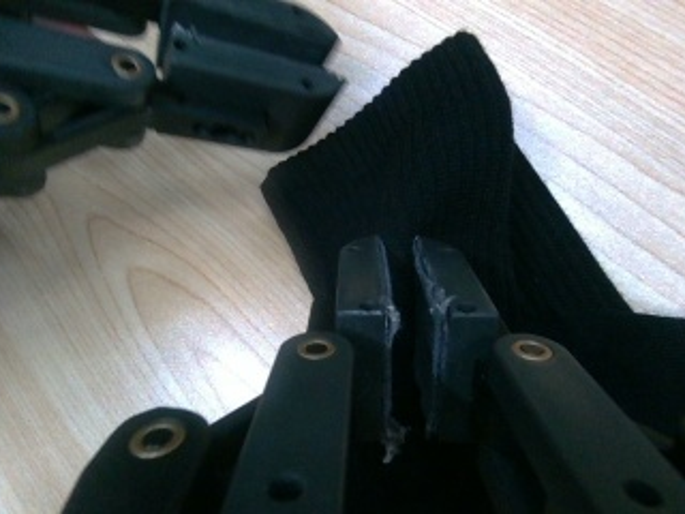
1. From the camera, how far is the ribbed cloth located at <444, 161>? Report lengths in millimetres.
Somewhere near 111 mm.
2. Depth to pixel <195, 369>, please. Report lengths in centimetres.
14.3 cm or so.
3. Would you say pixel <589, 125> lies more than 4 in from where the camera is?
Yes.
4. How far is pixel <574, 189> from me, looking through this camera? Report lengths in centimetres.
13.3 cm from the camera.
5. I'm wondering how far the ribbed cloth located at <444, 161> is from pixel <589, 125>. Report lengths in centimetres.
The distance is about 5.8 cm.
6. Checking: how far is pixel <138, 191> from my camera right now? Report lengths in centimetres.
Somewhere near 16.7 cm.
